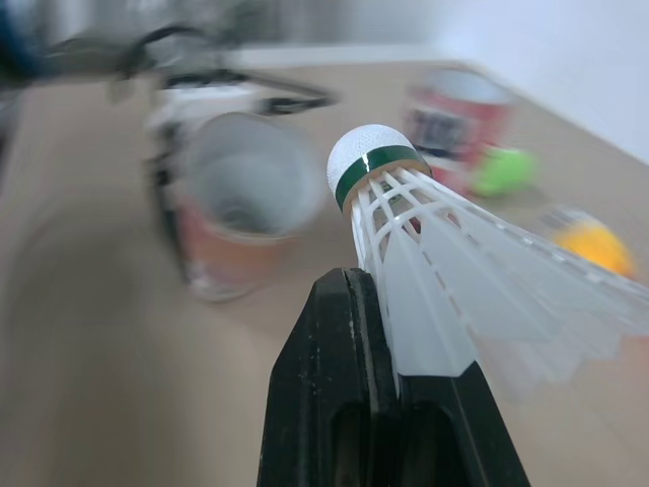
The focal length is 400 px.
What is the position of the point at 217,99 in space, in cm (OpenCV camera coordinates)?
(-6.7, -8.8, 24.1)

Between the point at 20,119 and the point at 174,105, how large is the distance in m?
0.405

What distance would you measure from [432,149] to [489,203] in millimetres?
148

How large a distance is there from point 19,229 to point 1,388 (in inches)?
6.65

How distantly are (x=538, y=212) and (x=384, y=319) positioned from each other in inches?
15.81

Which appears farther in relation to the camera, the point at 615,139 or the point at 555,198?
the point at 615,139

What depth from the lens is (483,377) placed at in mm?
61

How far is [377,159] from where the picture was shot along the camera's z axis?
0.103 m

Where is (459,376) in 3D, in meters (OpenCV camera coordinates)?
(0.020, 0.020, 0.060)

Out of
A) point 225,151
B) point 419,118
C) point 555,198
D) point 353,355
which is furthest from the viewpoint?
point 555,198

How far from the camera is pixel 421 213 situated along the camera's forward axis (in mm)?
83

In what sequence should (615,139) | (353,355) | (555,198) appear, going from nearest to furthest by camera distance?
1. (353,355)
2. (555,198)
3. (615,139)

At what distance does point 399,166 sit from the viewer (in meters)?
0.104

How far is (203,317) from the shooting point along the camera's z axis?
0.942 ft

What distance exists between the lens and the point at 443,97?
28.2 cm

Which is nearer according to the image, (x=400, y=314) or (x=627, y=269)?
(x=400, y=314)

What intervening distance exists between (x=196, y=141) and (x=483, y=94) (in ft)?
0.693

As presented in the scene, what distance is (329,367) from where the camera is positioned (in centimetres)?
6.0

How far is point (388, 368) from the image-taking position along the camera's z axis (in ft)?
0.198

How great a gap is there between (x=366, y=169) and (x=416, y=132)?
21.9 cm

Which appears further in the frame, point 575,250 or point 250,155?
point 575,250

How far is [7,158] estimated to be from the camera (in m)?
0.434

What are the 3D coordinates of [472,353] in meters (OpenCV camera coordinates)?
(0.023, 0.017, 0.063)
